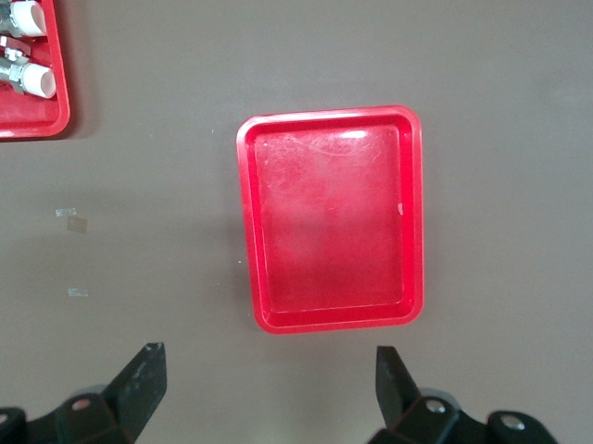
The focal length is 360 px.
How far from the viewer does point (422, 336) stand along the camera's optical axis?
1.957ft

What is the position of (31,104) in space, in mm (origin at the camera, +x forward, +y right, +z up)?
(513, -385, 171)

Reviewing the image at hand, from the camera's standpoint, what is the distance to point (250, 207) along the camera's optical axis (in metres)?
0.521

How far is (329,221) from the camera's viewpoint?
1.832ft

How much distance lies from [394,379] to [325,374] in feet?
1.729

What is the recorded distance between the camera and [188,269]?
570 millimetres

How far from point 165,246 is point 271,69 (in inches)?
12.31

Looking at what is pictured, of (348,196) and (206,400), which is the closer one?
(348,196)

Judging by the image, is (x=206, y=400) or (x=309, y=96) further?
(x=206, y=400)

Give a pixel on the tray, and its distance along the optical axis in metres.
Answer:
(333, 223), 0.559 metres

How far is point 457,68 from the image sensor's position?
0.521 meters

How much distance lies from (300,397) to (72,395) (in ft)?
1.275

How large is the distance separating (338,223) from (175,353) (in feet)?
1.138

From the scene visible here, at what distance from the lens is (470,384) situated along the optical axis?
61.4 cm

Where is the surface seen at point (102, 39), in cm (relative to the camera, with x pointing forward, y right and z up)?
(50.5, -27.9, 26.3)

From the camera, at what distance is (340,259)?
57.0 centimetres

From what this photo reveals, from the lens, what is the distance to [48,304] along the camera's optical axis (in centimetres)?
57.5
